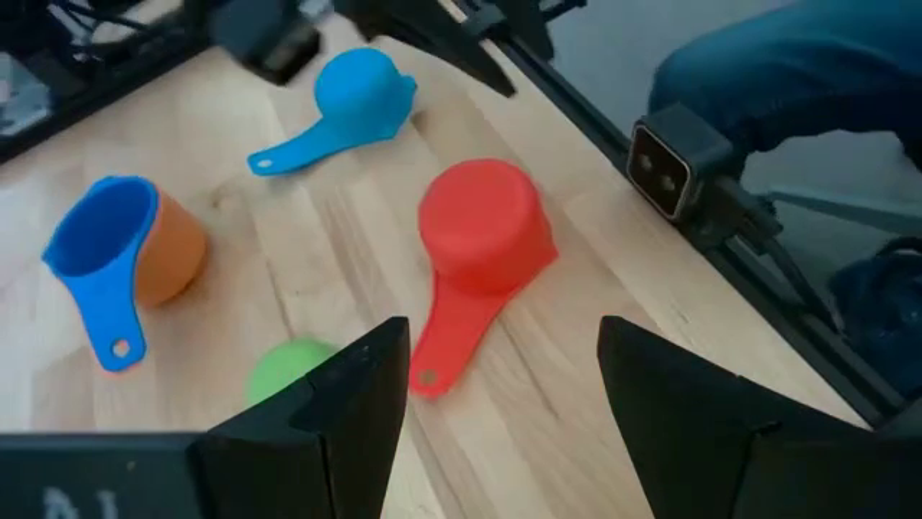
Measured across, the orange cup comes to 4.7 cm.
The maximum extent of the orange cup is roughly 6.9 cm.
